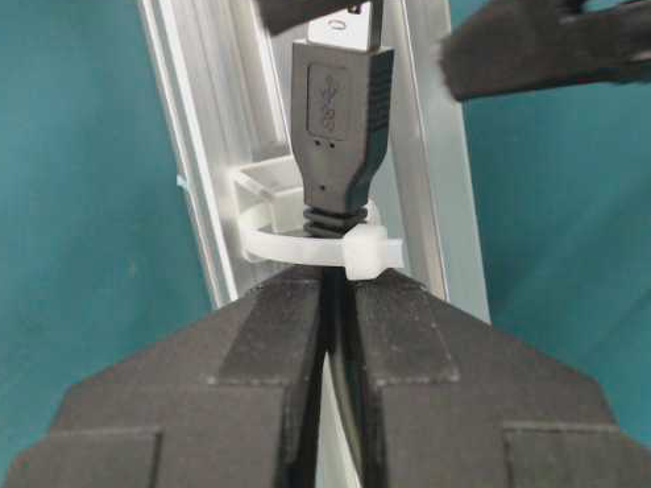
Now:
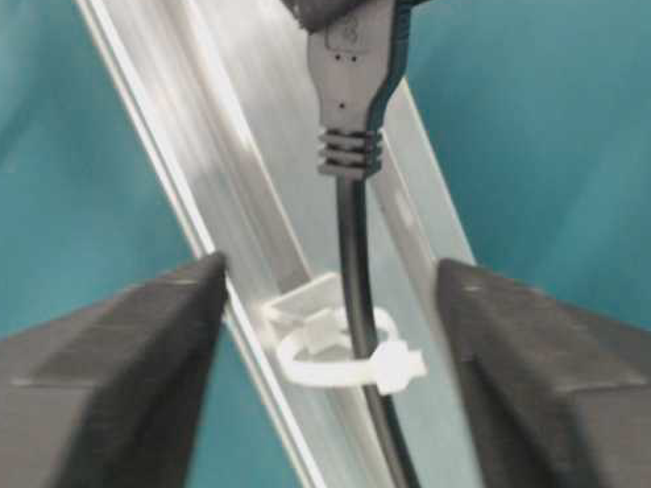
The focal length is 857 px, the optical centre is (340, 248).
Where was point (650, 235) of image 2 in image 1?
[649, 199]
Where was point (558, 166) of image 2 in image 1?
[575, 104]
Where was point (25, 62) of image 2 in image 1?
out of view
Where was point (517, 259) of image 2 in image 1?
[510, 193]
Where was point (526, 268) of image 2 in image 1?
[518, 205]
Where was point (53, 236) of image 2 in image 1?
[15, 49]
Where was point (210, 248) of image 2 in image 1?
[192, 96]
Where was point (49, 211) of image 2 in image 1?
[15, 20]
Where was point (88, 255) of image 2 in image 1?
[51, 80]
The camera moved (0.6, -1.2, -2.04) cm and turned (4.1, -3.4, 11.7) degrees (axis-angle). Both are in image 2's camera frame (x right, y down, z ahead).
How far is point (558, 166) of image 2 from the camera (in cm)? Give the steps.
In image 1: (575, 104)
Lens distortion: small
With the camera's turn undone = (575, 104) rotated by (-4.1, 3.4, -11.7) degrees = (599, 114)
Shift in y = 114 - 166 = -52 px
Pixels from centre = 114 - 248 = -134 px
Depth = (focal length * move down - pixels from centre * move ahead) / shift = (857 * (-1.2) - (-134) * (-2.04)) / (-52) = (-1028.4 - 273.36) / (-52) = -1301.76 / (-52) = 25.0 cm
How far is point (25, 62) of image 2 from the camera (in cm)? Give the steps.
In image 1: out of view, so can't triangulate
Depth ≈ 19.9 cm
